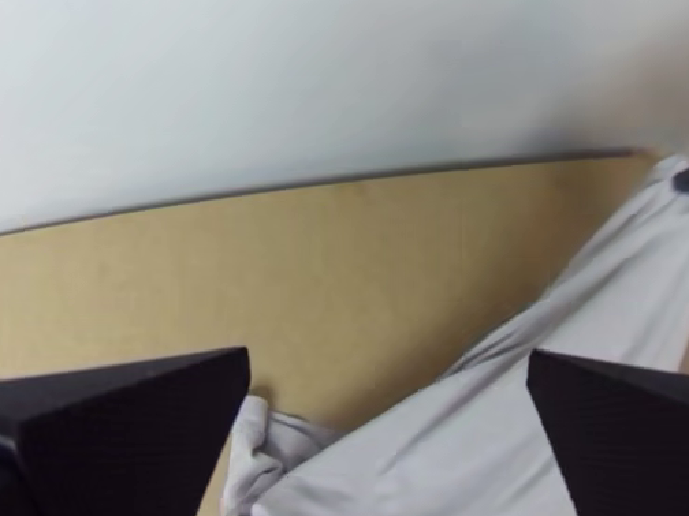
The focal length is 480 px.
camera-to-spot at (402,97) minus camera-to-spot at (371,377)? Use metres.
=> 0.074
In this picture, how far from the camera is the spot at (449,127)? Use metres.
=> 0.570
So how far away from us is the spot at (446,332) in this picture? Use metres.
=> 0.466
Tell me the distance from the camera to the spot at (384,298). Use metres.
=> 0.477
Give me the range from the camera to the spot at (278,328). Use metres.
=> 0.440
